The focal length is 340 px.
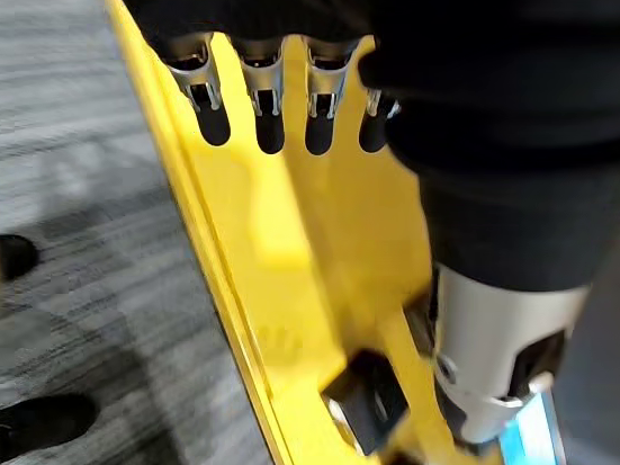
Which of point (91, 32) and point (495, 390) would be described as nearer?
point (495, 390)

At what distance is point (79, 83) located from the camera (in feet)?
1.741

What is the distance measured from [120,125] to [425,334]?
1.999 feet

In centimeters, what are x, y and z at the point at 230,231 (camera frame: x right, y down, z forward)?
(-9.9, -0.2, 41.9)

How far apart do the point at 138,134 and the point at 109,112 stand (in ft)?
0.170

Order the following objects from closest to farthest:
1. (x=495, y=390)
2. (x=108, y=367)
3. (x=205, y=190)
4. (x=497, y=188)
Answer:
(x=497, y=188) < (x=495, y=390) < (x=205, y=190) < (x=108, y=367)

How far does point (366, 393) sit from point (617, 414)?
2.579 ft

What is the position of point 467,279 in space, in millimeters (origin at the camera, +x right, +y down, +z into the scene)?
(35, 11, 76)

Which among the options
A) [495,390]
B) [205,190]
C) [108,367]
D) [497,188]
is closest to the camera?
[497,188]

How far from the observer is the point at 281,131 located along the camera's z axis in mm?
158

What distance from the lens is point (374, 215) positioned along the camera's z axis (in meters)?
0.554

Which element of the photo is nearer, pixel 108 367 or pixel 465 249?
pixel 465 249

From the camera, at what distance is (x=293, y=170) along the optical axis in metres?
0.475

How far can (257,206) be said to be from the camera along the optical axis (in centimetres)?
44.2

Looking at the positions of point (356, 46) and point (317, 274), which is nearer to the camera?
point (356, 46)

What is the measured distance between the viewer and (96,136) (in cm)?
53.5

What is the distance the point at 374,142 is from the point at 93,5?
63.9cm

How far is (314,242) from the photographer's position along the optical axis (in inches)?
19.06

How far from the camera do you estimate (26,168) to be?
19.11 inches

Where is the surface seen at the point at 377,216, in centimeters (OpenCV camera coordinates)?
(11.2, -2.7, 55.9)

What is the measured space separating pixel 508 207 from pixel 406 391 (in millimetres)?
579

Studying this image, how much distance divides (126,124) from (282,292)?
1.262 ft

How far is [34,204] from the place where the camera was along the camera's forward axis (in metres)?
0.486
